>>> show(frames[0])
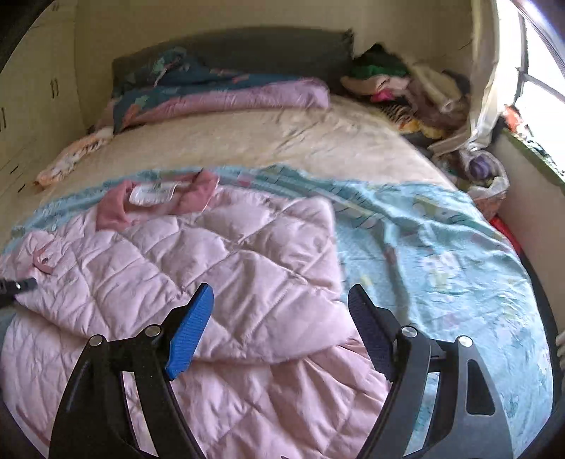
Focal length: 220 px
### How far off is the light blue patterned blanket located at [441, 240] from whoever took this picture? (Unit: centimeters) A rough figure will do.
Around 29 centimetres.

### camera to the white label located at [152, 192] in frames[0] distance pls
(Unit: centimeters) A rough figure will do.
Around 32 centimetres.

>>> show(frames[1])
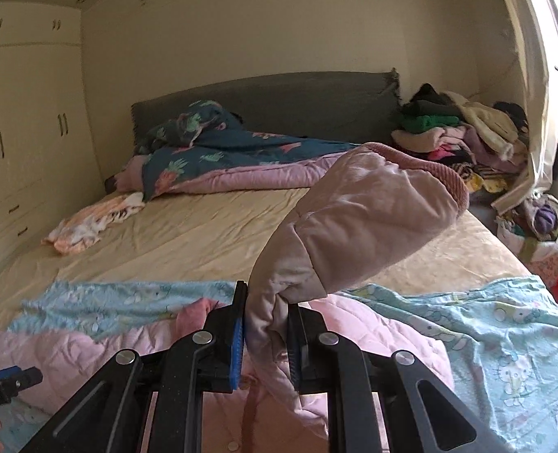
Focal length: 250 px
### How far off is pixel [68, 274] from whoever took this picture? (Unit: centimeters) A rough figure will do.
Around 59 centimetres.

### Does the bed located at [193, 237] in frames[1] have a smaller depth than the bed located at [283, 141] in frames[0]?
Nope.

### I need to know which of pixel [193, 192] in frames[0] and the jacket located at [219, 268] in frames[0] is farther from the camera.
Pixel [193, 192] in frames[0].

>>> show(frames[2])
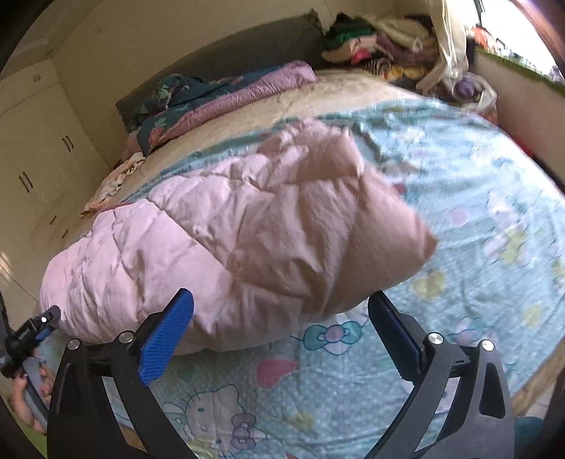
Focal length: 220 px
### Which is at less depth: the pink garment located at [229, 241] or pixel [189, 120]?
The pink garment located at [229, 241].

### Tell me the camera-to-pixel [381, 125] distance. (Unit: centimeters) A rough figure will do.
Around 40 centimetres.

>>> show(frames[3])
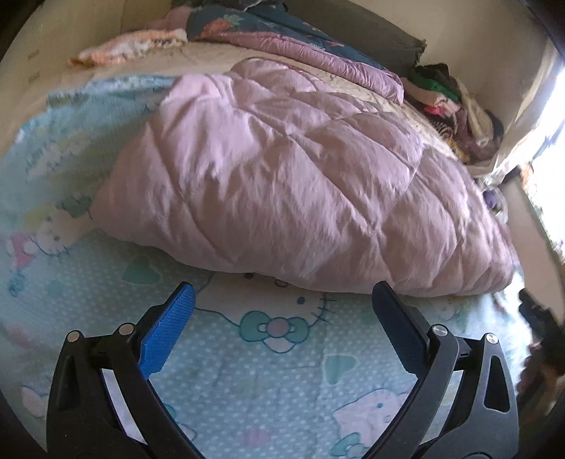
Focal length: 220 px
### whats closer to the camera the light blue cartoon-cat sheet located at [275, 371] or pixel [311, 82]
The light blue cartoon-cat sheet located at [275, 371].

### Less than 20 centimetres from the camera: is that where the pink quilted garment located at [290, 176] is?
Yep.

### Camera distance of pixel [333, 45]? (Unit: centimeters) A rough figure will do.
Around 84 centimetres.

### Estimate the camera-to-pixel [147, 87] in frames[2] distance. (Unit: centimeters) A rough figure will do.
Around 147 centimetres.

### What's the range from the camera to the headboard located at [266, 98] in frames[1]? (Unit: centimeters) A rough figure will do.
Around 166 centimetres.

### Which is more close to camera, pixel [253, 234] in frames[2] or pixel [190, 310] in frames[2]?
Pixel [190, 310] in frames[2].

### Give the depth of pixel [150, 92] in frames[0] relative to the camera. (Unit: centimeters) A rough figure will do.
Around 87 centimetres.

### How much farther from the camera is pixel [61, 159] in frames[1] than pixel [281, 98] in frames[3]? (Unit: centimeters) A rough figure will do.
147 centimetres.

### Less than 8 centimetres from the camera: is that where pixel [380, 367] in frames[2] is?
Nope.

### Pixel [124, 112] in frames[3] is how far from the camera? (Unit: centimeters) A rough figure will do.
Around 23 centimetres.

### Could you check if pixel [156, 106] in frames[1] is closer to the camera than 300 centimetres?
Yep.

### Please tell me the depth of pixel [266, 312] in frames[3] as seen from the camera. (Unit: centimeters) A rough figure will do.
Around 15 centimetres.

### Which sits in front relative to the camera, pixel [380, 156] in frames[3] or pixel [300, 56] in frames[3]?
Pixel [380, 156] in frames[3].

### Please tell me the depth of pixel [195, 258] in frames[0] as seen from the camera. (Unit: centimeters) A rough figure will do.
Around 21 centimetres.

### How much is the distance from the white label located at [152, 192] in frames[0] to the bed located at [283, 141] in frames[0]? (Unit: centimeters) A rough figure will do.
Around 39 centimetres.

